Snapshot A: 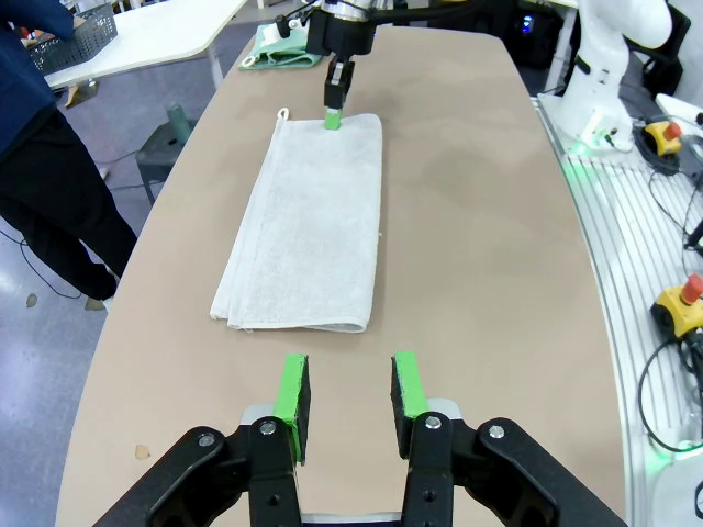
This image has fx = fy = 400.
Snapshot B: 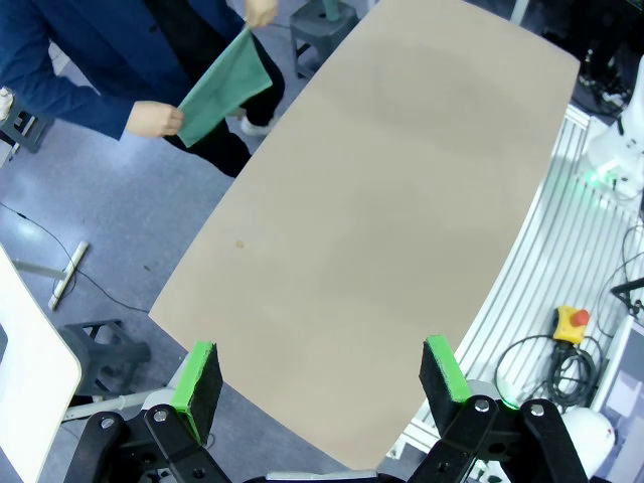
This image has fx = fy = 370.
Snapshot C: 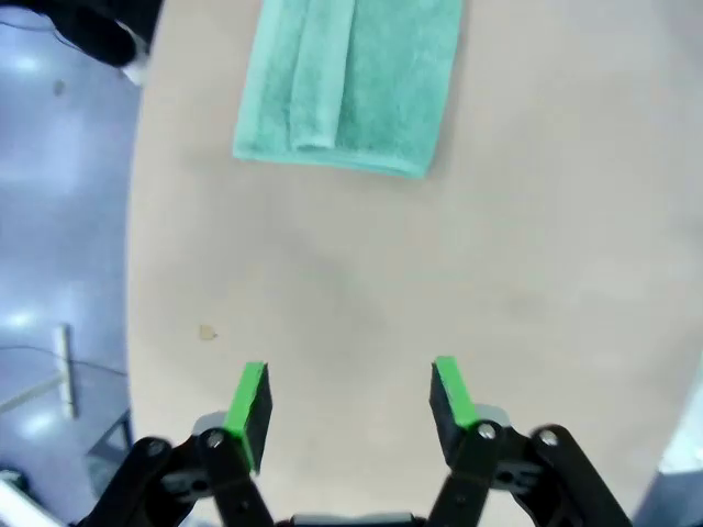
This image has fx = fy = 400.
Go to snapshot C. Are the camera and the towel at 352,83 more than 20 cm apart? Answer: Yes.
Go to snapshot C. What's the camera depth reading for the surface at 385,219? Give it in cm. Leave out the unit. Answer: 31.5
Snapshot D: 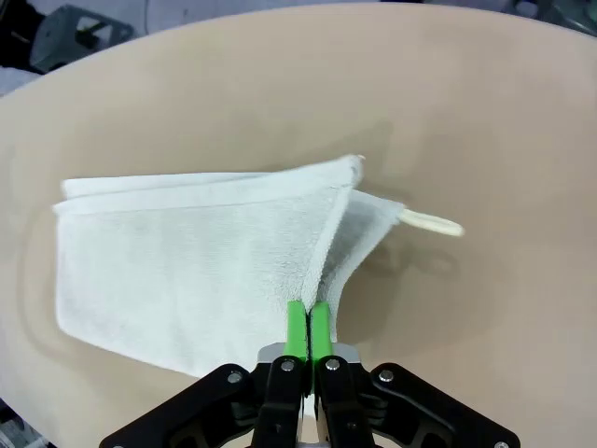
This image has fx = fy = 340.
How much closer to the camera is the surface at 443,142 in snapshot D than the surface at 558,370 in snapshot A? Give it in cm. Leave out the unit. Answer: 16.0
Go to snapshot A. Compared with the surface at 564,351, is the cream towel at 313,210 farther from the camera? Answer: Yes.
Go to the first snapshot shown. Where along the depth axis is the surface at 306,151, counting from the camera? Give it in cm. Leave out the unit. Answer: 56.9
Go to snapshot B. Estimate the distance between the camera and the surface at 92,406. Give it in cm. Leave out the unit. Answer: 101.7
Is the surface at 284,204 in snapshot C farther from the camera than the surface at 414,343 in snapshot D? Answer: Yes.
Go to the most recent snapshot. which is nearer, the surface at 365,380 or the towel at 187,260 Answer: surface at 365,380
